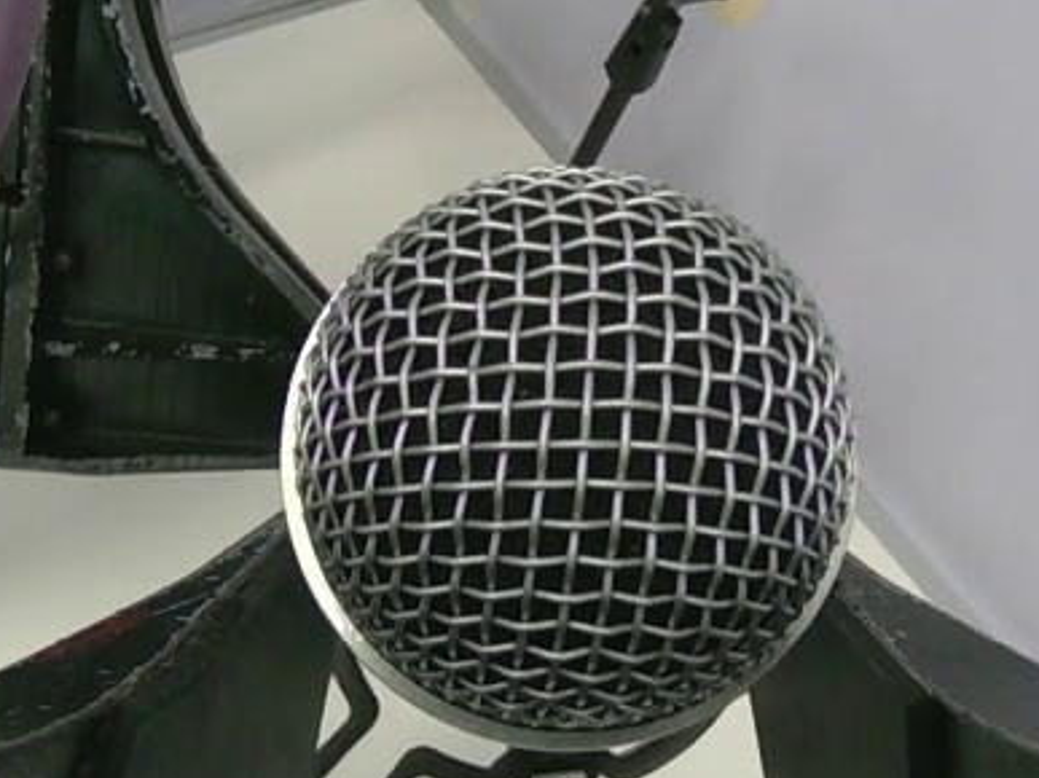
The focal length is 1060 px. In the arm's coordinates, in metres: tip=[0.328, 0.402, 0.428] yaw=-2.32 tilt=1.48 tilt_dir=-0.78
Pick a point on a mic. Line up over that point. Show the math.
Mic: at (570, 468)
Where the gripper would land: (540, 513)
Error right in the image ≈ -0.014 m (measured in the arm's xy plane; from this camera angle, the point appears right of the landing spot)
Error up in the image ≈ -0.021 m (measured in the arm's xy plane; from this camera angle, the point appears above the landing spot)
Image right, in the arm's axes = (cos(yaw), sin(yaw)) = (cos(-2.32), sin(-2.32)) = (-0.681, -0.732)
Image up, in the arm's axes = (-sin(yaw), cos(yaw)) = (0.732, -0.681)
Move = error right * image right + error up * image up = -0.014 * (-0.681, -0.732) + (-0.021) * (0.732, -0.681) = (-0.006, 0.025) m
New position = tip + move = (0.328, 0.402) + (-0.006, 0.025) = (0.322, 0.427) m
Distance to move = sqrt((-0.006)^2 + 0.025^2) = 0.026 m
Lined up to begin with (within 0.02 m)? 0.026 >= 0.02, so no
